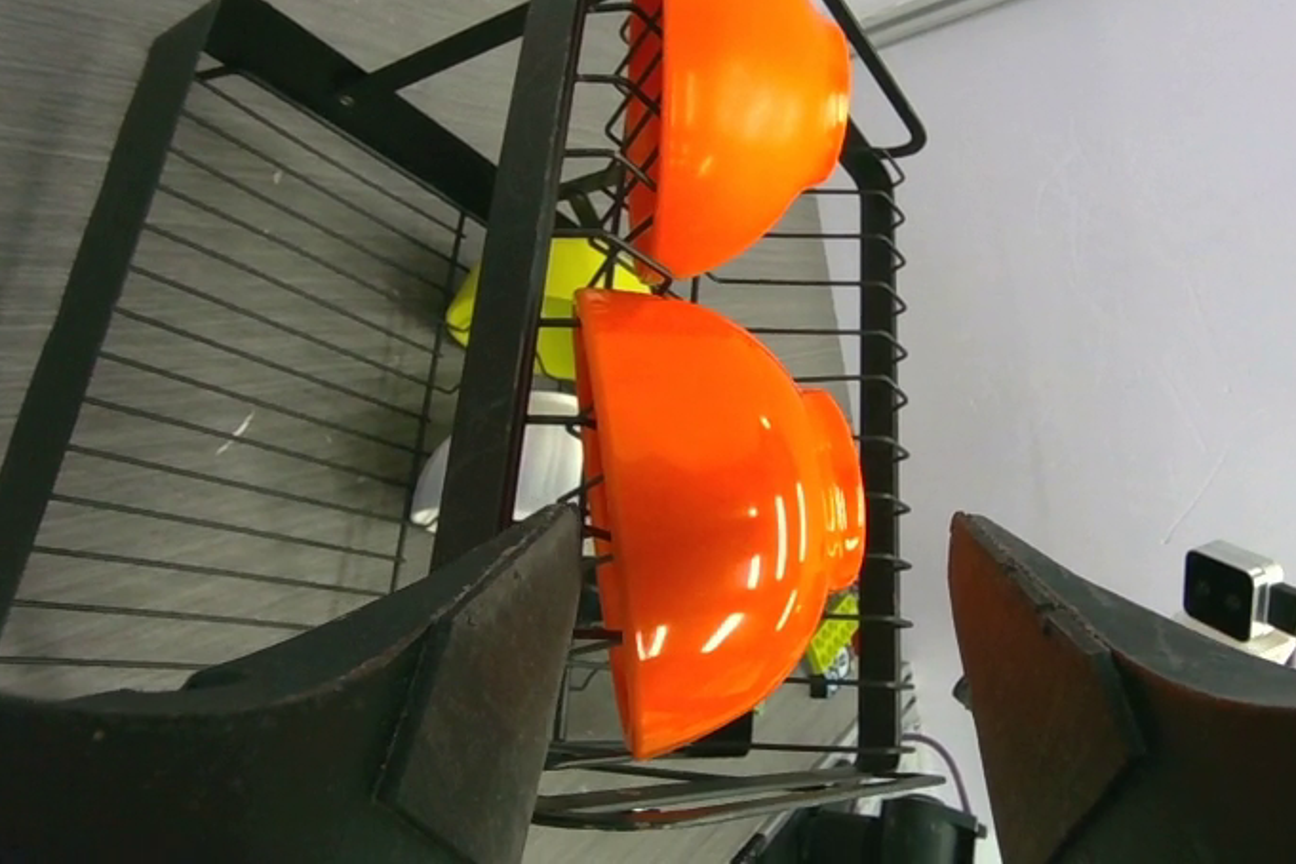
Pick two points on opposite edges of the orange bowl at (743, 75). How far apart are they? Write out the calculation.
Real size: about 6.2 cm
Edges: (628, 114), (847, 114)
Size in the image = 847 - 628 = 219 px
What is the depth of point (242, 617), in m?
0.343
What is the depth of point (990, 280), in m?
0.893
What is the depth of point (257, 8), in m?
0.317
